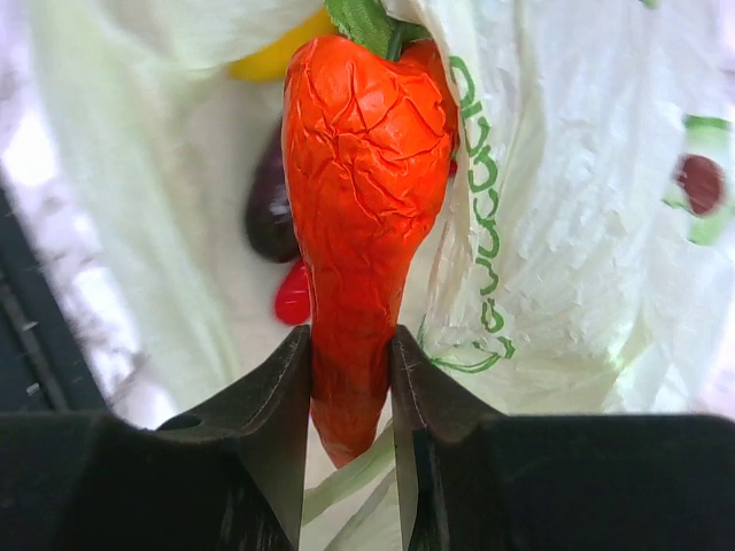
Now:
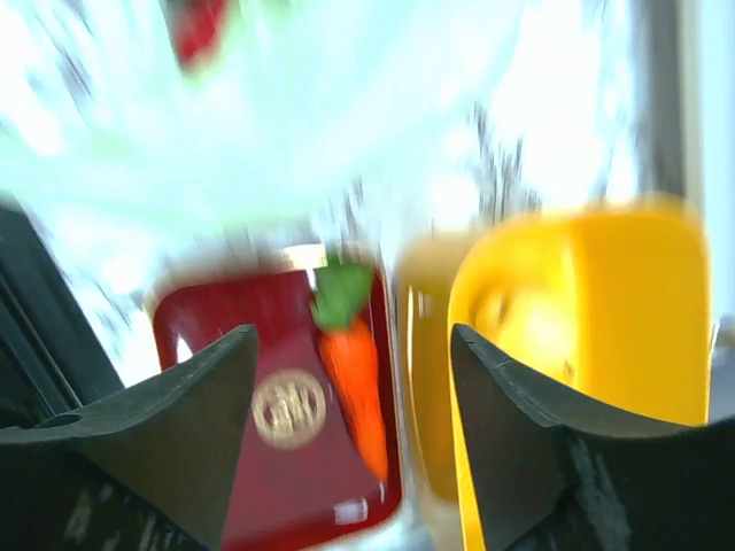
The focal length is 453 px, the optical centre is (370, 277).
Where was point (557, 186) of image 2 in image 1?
out of view
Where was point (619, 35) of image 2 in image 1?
out of view
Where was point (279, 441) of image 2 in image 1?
out of view
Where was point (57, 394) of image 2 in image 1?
out of view
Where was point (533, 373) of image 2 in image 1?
on the gripper
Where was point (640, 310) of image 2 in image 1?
out of view
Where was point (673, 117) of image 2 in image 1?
out of view
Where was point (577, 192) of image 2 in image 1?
out of view
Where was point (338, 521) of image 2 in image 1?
out of view
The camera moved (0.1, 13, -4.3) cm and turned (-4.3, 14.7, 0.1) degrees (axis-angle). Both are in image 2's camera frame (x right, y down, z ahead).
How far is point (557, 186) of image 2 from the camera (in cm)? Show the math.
In image 1: out of view, so can't triangulate
Depth ≈ 40.4 cm
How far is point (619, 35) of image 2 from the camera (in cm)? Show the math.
In image 1: out of view, so can't triangulate
Depth ≈ 40.2 cm
